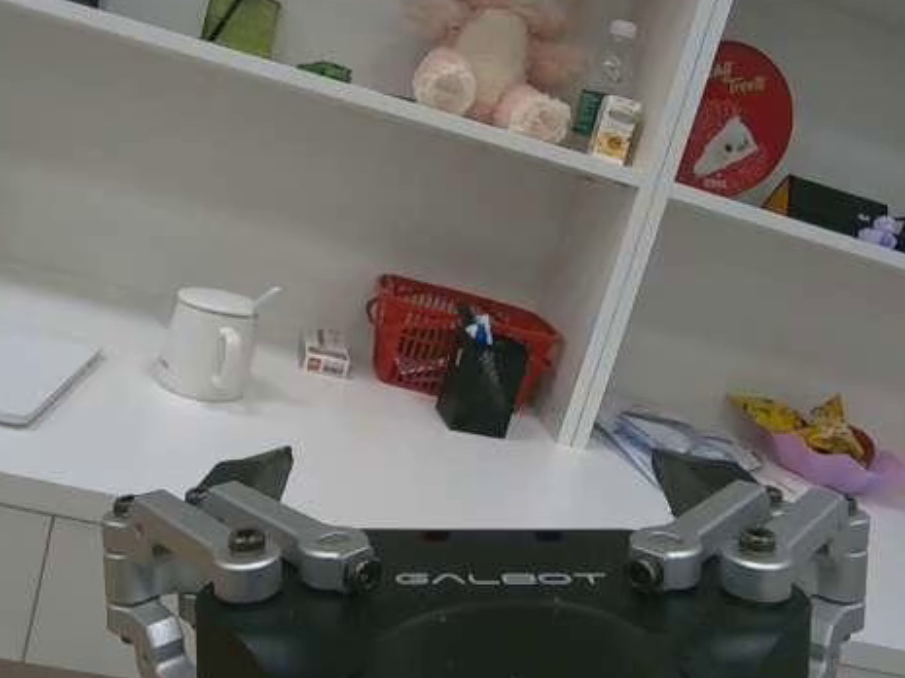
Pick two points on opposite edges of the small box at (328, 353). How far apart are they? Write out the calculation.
Physical span ≈ 6.5 cm
Edges: (300, 353), (349, 353)
Apparent span = 349 - 300 = 49 px
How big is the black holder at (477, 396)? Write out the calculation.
Physical span ≈ 10.8 cm
Edges: (468, 432), (492, 343)
Apparent span = √((492 - 468)² + (432 - 343)²) = 92 px
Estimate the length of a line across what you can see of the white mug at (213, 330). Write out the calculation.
Physical span ≈ 11.2 cm
Edges: (194, 398), (225, 291)
Apparent span = √((225 - 194)² + (398 - 291)²) = 111 px
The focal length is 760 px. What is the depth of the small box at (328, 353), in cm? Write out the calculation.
Distance from the camera = focal length · physical span / apparent span = 760 · 6.5 / 49 = 100.8 cm
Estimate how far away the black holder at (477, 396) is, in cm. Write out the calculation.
Distance from the camera = focal length · physical span / apparent span = 760 · 10.8 / 92 = 89.2 cm
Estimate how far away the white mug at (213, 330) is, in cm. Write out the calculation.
Distance from the camera = focal length · physical span / apparent span = 760 · 11.2 / 111 = 76.7 cm
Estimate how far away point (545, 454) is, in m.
0.90
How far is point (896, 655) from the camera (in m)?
0.66
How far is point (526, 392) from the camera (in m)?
1.01
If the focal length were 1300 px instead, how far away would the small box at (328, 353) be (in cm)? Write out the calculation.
Distance from the camera = focal length · physical span / apparent span = 1300 · 6.5 / 49 = 172.4 cm
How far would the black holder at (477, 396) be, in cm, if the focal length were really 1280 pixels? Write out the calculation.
Distance from the camera = focal length · physical span / apparent span = 1280 · 10.8 / 92 = 150.3 cm
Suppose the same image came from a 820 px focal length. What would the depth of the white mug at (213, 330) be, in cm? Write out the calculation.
Distance from the camera = focal length · physical span / apparent span = 820 · 11.2 / 111 = 82.7 cm
